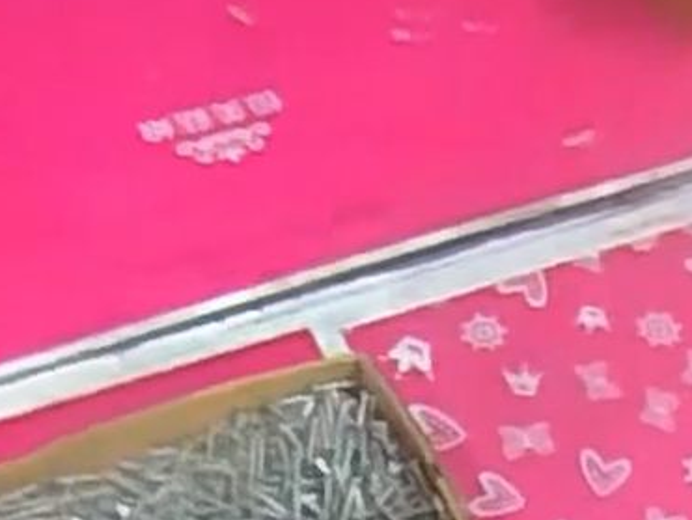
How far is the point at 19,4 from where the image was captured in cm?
71.6

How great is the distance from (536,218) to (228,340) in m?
0.13

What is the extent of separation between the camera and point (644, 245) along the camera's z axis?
1.860 feet

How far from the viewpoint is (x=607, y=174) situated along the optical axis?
0.59 meters

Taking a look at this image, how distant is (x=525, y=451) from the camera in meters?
0.50

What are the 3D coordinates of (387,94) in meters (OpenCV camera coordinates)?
(0.017, -0.070, 0.620)

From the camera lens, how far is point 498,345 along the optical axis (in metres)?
0.53

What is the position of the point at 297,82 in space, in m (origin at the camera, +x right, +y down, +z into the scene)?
(-0.020, -0.075, 0.629)

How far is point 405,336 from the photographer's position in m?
0.53

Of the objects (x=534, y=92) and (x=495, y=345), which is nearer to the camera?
(x=495, y=345)

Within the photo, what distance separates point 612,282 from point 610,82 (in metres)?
0.10

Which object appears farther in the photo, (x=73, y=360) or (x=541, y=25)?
(x=541, y=25)

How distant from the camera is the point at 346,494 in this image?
44.1 cm

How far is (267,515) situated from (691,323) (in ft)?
0.61

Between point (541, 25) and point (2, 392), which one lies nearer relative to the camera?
point (2, 392)

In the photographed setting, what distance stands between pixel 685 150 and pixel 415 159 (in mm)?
112

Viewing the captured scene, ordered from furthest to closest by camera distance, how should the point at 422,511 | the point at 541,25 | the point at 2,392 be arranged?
the point at 541,25 > the point at 2,392 > the point at 422,511

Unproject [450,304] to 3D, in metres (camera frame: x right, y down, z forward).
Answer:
(0.039, 0.017, 0.542)

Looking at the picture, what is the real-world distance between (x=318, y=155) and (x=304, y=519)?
0.19 metres

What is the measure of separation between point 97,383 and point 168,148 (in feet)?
0.39

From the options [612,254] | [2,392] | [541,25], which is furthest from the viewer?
[541,25]

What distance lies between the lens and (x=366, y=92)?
61.9 centimetres

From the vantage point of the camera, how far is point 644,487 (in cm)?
48.5
